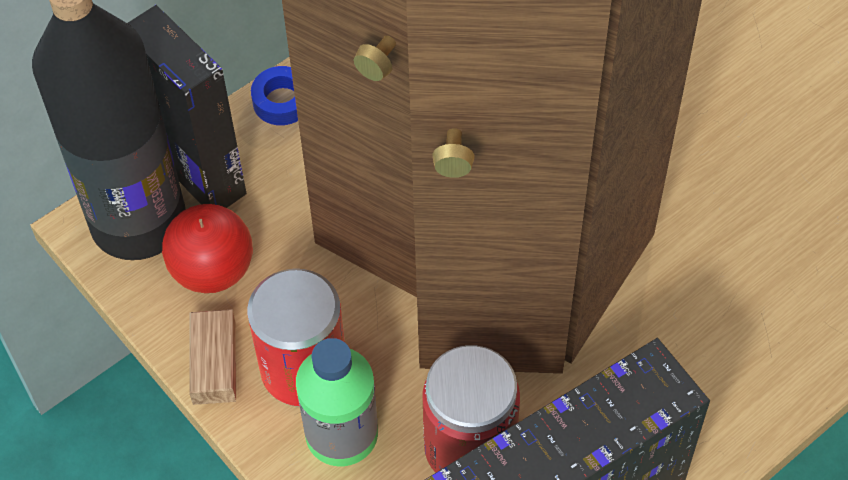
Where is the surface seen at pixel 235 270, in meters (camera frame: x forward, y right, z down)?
(1.365, -0.161, 0.026)

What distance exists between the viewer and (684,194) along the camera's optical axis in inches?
57.18

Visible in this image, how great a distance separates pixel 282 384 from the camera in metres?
1.31

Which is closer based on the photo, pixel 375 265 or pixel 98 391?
pixel 375 265

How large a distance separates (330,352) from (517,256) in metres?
0.16

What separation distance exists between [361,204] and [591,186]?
251mm

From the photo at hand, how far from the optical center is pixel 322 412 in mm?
1235

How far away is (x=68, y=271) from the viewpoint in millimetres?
1426

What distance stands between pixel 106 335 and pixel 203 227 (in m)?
0.99

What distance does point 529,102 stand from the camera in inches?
40.72

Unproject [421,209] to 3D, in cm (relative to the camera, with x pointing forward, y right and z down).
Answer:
(114.8, -0.2, -2.2)

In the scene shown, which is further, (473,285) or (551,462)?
(473,285)

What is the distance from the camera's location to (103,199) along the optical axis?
1341mm

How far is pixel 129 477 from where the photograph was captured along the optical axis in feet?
7.45

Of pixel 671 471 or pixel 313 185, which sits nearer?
pixel 671 471

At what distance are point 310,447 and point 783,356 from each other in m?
0.41

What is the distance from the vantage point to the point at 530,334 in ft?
4.26
